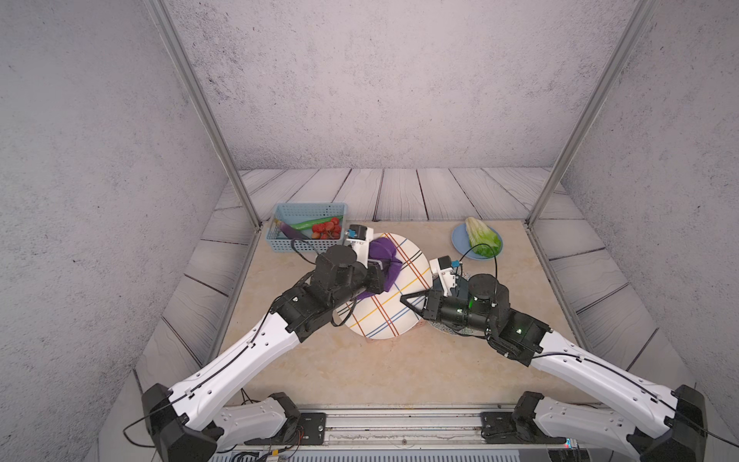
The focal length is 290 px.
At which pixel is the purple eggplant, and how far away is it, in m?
(291, 233), 1.172 m
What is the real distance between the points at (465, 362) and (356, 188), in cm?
72.5
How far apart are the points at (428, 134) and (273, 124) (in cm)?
51.3
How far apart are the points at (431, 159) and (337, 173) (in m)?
0.351
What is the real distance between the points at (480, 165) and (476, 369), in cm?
69.5
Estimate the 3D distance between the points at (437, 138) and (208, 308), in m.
0.937
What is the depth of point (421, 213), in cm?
124.2
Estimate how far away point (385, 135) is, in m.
0.986
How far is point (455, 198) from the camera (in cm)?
118.2
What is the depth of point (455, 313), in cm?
59.0
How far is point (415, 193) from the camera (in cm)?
116.8
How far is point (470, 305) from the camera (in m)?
0.562
